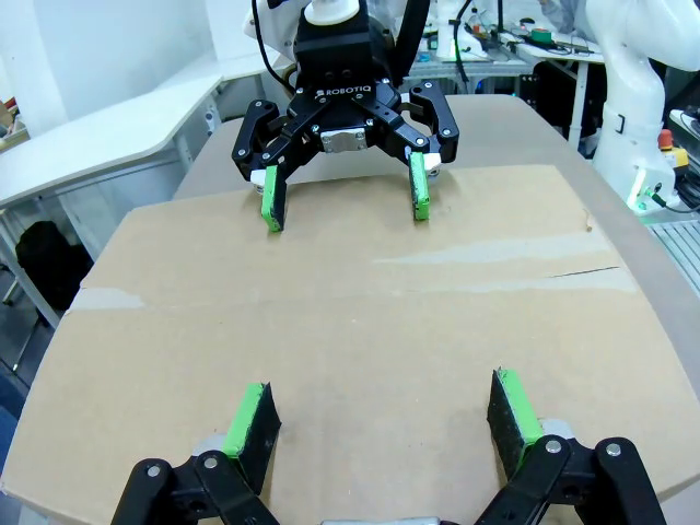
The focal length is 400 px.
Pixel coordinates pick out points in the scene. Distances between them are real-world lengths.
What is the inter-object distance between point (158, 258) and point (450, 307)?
0.604ft

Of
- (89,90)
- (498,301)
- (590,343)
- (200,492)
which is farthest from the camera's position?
(89,90)

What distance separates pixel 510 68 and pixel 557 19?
34.80 inches

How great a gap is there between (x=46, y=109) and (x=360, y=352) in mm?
1858

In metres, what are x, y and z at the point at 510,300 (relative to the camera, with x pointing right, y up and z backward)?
(0.080, -0.016, -0.187)

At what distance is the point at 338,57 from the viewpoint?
24.1cm

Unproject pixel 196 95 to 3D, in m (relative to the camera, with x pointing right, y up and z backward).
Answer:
(-0.403, 0.453, -0.922)

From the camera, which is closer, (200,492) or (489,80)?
(200,492)

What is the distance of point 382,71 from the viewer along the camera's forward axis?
259mm

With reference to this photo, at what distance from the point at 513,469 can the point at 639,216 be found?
679 mm

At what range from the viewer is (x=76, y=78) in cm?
129.7

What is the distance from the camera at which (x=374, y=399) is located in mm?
150

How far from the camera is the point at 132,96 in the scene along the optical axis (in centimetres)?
169.7

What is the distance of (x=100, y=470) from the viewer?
0.13 m

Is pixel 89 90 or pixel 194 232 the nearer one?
pixel 194 232

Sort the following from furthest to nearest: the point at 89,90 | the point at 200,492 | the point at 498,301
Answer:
the point at 89,90 → the point at 498,301 → the point at 200,492

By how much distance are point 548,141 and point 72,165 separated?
3.084ft

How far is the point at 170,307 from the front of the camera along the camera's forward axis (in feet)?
0.68

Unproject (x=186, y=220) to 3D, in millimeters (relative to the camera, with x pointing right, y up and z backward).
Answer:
(-121, 36, -276)

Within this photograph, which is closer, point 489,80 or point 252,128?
point 252,128

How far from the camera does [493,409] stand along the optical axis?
12.7cm

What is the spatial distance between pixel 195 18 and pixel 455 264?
9.006ft

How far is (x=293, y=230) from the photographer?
9.82 inches
